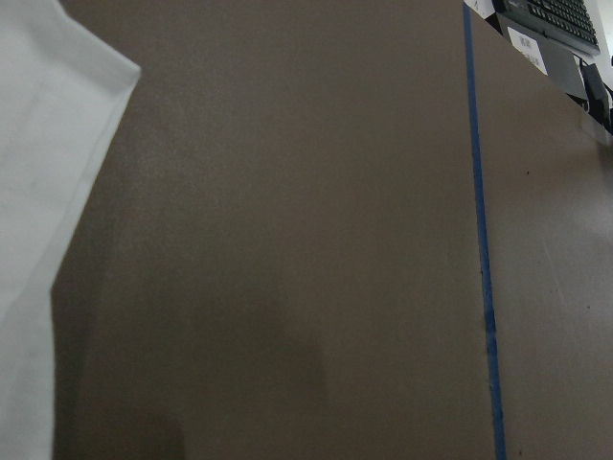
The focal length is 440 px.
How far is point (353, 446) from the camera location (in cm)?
19.5

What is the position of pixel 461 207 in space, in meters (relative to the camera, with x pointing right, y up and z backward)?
(0.103, 0.014, -0.297)

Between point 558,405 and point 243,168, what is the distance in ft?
0.906

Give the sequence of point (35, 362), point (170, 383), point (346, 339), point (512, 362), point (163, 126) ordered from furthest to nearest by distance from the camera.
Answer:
point (512, 362) > point (346, 339) > point (163, 126) > point (170, 383) > point (35, 362)

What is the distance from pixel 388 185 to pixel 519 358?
150 mm

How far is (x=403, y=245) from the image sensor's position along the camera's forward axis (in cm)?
25.1

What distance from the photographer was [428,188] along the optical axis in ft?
0.918

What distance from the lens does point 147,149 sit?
0.565ft

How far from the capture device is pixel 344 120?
248 millimetres

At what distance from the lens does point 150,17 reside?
188 mm

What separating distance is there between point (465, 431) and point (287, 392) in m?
0.120

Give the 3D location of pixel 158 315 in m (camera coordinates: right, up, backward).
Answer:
(-0.053, -0.031, -0.159)

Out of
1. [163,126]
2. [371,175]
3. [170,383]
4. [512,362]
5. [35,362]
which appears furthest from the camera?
[512,362]

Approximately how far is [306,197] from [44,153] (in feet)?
0.366

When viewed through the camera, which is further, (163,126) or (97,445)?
(163,126)

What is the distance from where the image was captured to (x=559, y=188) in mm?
405

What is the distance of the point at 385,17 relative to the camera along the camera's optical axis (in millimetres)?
299

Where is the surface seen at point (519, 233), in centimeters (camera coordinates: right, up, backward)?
(16.1, -0.4, -33.7)

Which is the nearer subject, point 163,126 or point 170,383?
point 170,383

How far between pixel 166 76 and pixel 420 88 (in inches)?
7.24

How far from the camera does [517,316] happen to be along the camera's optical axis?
12.00 inches

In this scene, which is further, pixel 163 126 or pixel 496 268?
pixel 496 268

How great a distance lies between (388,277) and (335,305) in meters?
0.042
